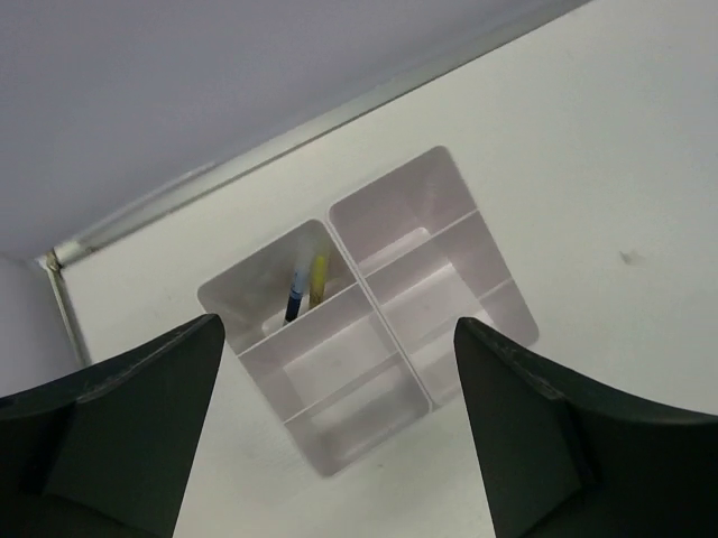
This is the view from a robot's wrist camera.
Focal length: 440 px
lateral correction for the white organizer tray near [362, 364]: Right.
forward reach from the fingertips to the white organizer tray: 4.0 in.
